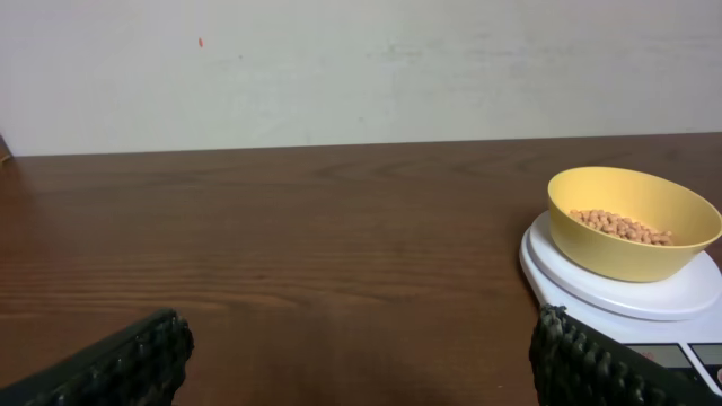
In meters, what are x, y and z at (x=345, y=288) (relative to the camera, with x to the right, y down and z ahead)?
(-0.016, 0.074, 0.325)

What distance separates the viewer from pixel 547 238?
32.8 cm

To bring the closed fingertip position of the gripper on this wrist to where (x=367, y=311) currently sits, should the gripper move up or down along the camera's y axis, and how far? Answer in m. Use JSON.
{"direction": "down", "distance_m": 0.055}

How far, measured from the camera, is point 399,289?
32.3cm

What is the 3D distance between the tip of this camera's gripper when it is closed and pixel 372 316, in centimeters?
21.1

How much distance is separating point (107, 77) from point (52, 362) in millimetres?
445

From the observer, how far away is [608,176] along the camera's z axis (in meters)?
0.34

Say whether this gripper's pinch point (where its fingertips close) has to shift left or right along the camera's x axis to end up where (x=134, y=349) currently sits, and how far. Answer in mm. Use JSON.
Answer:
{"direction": "left", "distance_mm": 47}

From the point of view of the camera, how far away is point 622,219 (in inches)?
13.07

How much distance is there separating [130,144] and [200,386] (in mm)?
501

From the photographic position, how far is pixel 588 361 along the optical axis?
0.252 ft

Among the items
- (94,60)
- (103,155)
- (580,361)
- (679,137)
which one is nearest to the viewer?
(580,361)

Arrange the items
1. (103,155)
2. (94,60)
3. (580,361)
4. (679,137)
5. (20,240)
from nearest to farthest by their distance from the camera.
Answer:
1. (580,361)
2. (20,240)
3. (94,60)
4. (103,155)
5. (679,137)

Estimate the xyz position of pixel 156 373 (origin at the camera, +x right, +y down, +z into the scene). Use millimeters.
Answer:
(-48, 39, 83)

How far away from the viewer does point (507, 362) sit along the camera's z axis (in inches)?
10.25

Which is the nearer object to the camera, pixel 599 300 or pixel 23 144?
pixel 599 300

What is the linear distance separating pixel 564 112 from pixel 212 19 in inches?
22.20

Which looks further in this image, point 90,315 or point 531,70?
point 531,70

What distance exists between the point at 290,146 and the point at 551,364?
0.56m

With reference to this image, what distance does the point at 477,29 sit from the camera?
53.0cm

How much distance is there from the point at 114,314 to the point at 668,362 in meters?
0.41

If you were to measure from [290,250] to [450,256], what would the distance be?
0.523ft

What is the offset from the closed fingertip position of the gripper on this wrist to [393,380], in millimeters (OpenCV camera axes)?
(21, 87, 155)

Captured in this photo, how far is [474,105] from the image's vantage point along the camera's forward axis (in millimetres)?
588

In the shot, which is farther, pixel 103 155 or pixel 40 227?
pixel 103 155

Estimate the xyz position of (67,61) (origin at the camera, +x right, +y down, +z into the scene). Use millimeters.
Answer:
(-435, -209, 531)

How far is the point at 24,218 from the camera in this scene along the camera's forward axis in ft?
1.39
